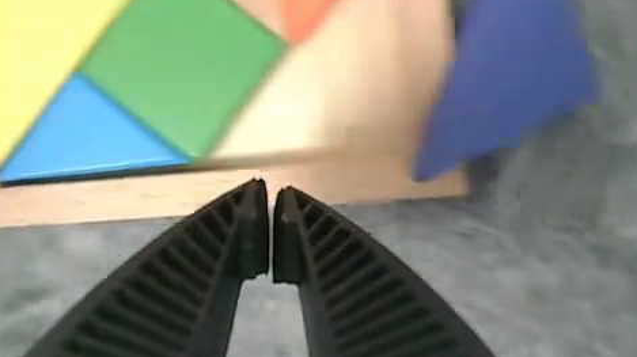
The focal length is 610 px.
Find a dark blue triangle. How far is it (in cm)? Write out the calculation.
Pixel: (514, 52)
Opposite edges: (459, 30), (594, 76)
Apparent size = sqrt((594 - 459)**2 + (76 - 30)**2) = 143 px
Actual size ~ 3.3 cm
Depth = focal length * actual size / apparent size = 610 * 3.3 / 143 = 14.1 cm
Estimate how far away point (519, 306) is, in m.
0.149
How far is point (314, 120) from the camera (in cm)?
15.0
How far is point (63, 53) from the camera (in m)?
0.156
